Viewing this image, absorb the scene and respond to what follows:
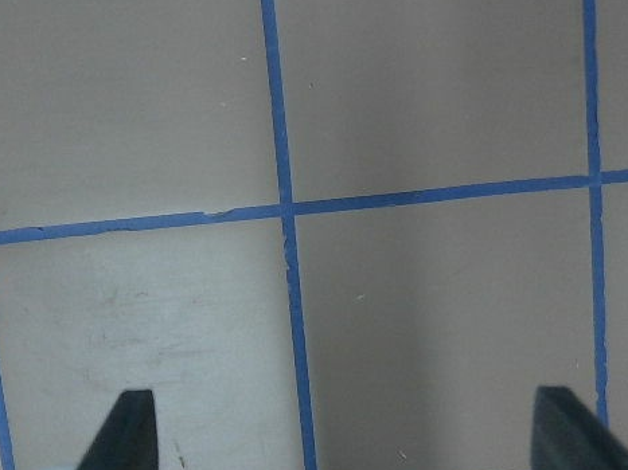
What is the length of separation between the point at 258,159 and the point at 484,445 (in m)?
0.290

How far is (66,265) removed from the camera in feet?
1.557

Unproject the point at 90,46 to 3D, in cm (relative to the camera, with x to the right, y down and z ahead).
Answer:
(-16.4, -13.9, 46.0)

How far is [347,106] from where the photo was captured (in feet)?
1.556

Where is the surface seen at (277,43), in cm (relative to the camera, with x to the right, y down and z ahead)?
(-2.7, -14.1, 46.7)

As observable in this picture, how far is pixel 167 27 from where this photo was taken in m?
0.462

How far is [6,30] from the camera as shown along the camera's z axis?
0.456 metres

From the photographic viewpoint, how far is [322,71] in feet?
1.545

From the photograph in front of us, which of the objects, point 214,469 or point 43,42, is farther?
point 214,469

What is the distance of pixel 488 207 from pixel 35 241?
0.346m

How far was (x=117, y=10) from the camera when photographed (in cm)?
45.9

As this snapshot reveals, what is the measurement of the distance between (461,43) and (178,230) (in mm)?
255

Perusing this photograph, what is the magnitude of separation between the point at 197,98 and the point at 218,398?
0.232m

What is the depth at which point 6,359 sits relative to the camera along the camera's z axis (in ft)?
1.572

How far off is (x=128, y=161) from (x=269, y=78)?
12.3 cm

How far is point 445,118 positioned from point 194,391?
0.286 metres

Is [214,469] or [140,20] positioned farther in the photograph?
[214,469]

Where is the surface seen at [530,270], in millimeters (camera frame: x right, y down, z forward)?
(168, 28, 493)

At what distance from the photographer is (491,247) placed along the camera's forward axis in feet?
1.608

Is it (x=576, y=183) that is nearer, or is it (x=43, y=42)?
(x=43, y=42)

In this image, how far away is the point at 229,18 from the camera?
1.521 feet
